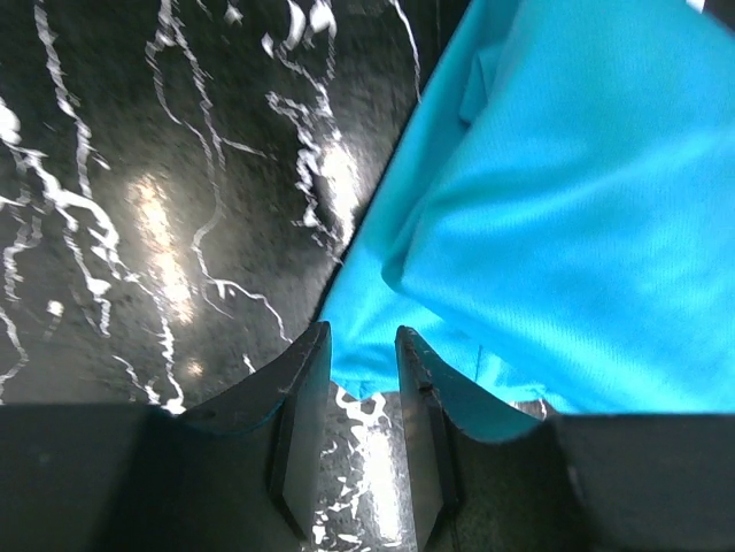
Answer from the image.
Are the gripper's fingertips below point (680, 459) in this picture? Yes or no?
No.
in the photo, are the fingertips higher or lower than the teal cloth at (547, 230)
Lower.
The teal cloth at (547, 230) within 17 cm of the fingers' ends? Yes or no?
Yes.
